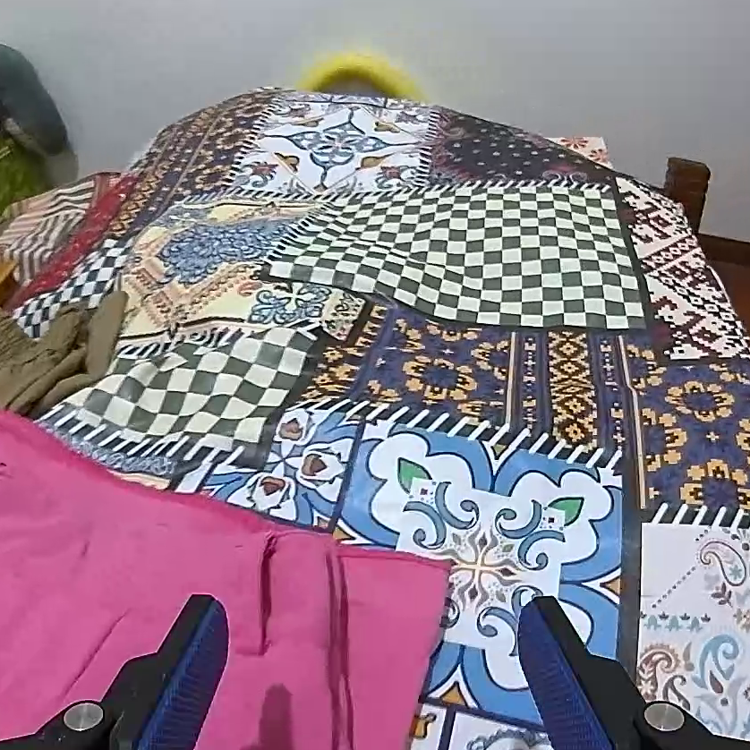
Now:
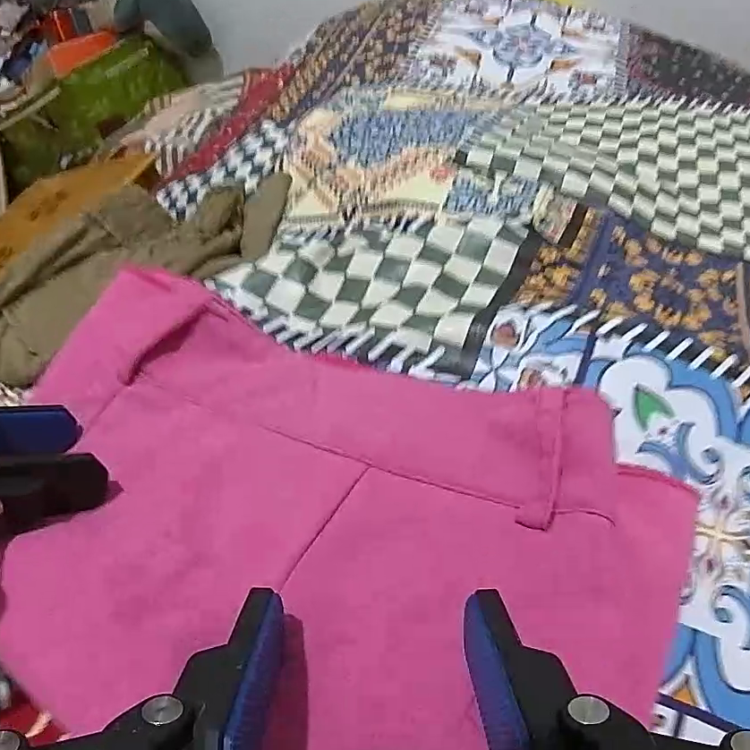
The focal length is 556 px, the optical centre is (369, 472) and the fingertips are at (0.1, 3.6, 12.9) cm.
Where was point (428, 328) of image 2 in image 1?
[229, 431]
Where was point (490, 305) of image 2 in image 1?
[280, 406]
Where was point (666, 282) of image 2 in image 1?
[438, 362]
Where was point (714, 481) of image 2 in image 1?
[472, 526]
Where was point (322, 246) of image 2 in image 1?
[148, 365]
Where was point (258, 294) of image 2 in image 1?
[96, 411]
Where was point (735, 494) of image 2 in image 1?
[492, 533]
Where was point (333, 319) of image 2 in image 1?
[157, 429]
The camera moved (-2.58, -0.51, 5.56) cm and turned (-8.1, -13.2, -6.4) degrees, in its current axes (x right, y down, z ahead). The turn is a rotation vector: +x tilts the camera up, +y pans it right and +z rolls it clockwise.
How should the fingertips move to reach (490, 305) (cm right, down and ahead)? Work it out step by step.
Match in image 1: (280, 406)
Lens distortion: too large to triangulate
Estimated depth: about 22.7 cm
Right of the camera: about 5.2 cm
Down from the camera: about -7.2 cm
From the fingertips = (right, down, depth) - fingertips = (5.2, -7.2, 22.7) - (0.1, 3.6, 12.9) = (5.1, -10.8, 9.8) cm
Is that point where the fingertips would close? no
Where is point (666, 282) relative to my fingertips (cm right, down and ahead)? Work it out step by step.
Match in image 1: (438, 362)
Lens distortion: too large to triangulate
Estimated depth: about 23.4 cm
Right of the camera: about 14.7 cm
Down from the camera: about -9.4 cm
From the fingertips = (right, down, depth) - fingertips = (14.7, -9.4, 23.4) - (0.1, 3.6, 12.9) = (14.6, -13.0, 10.5) cm
Is that point where the fingertips would close? no
